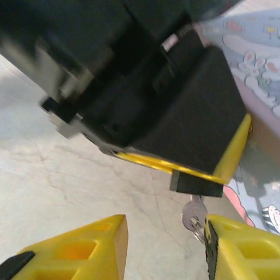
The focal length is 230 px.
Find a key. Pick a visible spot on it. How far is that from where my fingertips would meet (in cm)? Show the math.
Where the fingertips would meet: at (165, 226), depth ≈ 9.3 cm
Key: at (194, 210), depth ≈ 12.0 cm
Forward = object depth - fingertip depth = 12.0 - 9.3 = 2.7 cm
Right of the fingertips ≈ 1.6 cm
Down from the fingertips ≈ 0.1 cm
Distance = √(forward² + right² + down²) = √(2.7² + 1.6² + 0.1²) = 3.1 cm
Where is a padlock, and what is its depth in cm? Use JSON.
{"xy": [196, 183], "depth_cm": 11.9}
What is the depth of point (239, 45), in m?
0.158
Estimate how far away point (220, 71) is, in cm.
10.1
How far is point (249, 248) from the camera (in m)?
0.072
